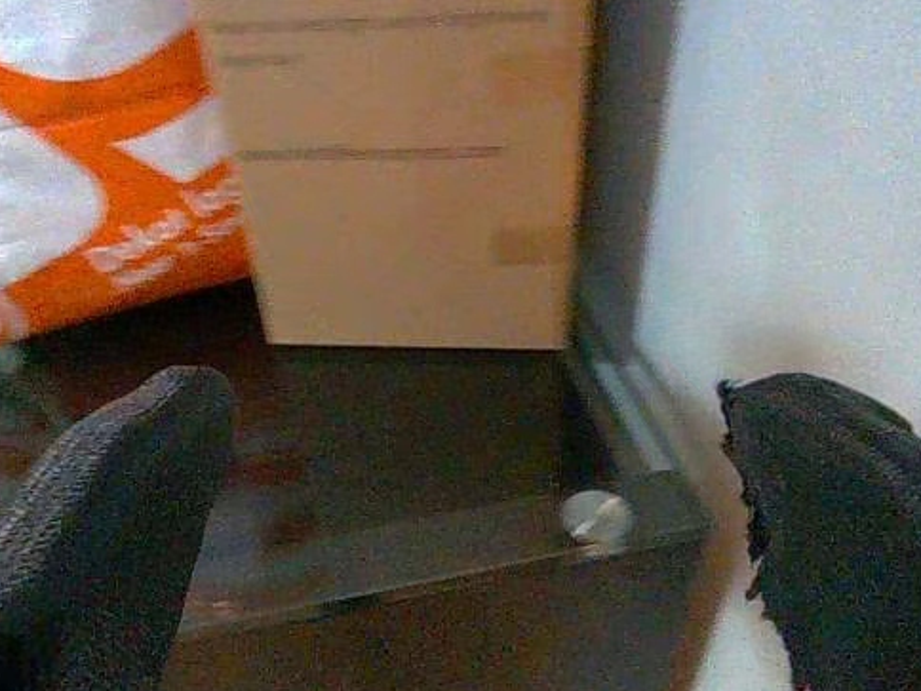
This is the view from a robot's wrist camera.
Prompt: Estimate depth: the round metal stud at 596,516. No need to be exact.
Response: about 35 centimetres

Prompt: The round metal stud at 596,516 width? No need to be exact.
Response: about 3 centimetres

